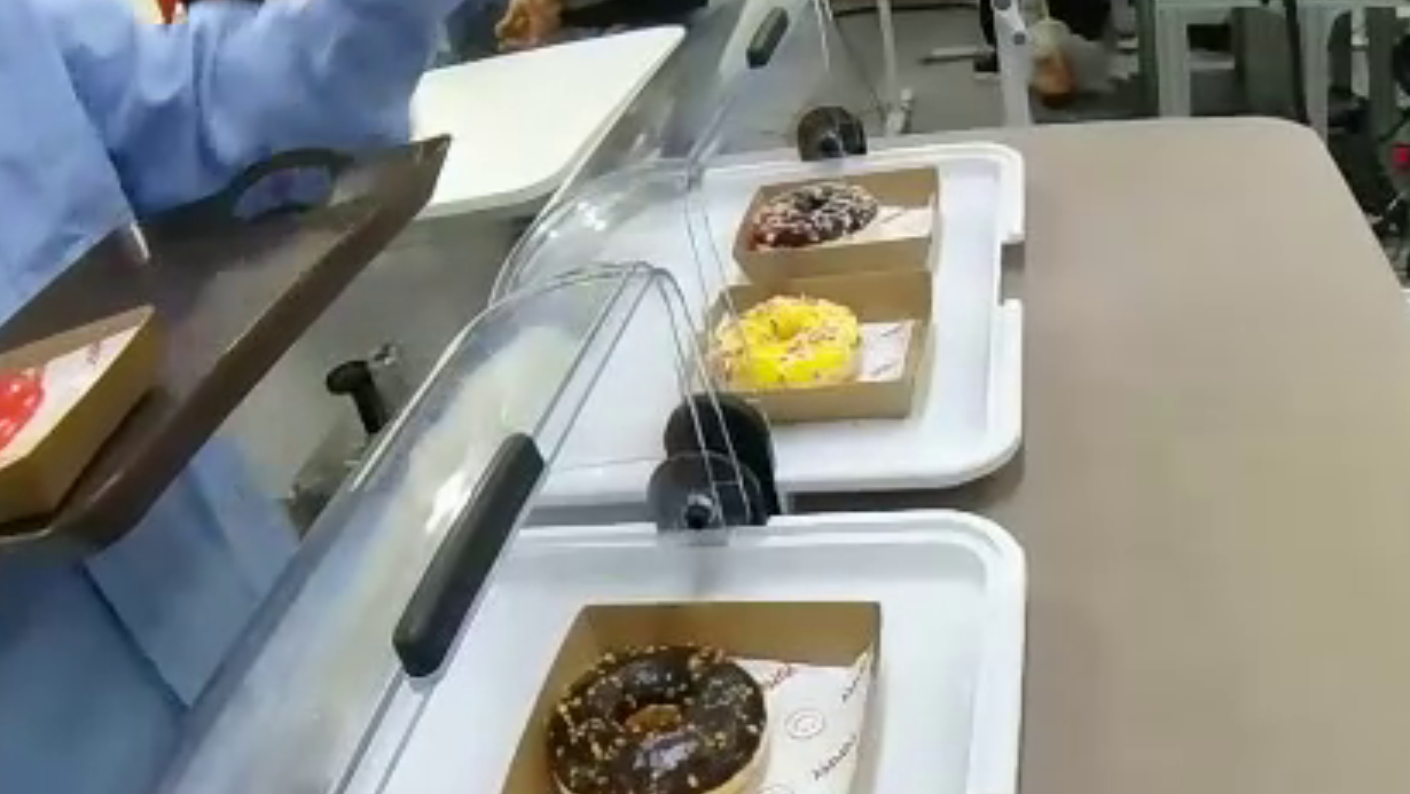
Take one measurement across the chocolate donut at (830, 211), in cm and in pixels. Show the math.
Real size ≈ 8.9 cm
Opposite edges: (754, 229), (874, 199)
Size in the image = √((874 − 754)² + (229 − 199)²) = 124 px
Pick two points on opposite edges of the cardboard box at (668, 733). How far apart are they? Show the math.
Real size ≈ 14.5 cm
Opposite edges: (524, 733), (868, 733)
Size in the image = 868 − 524 = 344 px
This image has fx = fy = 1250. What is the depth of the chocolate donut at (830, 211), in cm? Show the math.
Distance = focal length × real size / size in the image = 1250 × 8.9 / 124 = 89.7 cm
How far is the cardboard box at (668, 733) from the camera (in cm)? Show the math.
Distance = focal length × real size / size in the image = 1250 × 14.5 / 344 = 52.7 cm
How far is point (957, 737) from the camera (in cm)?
51.0
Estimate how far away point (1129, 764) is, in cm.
49.4
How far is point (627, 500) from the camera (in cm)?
66.1
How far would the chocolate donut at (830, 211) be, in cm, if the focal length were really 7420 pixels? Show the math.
Distance = focal length × real size / size in the image = 7420 × 8.9 / 124 = 532.6 cm
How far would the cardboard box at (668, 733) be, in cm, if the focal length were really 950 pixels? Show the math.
Distance = focal length × real size / size in the image = 950 × 14.5 / 344 = 40.0 cm
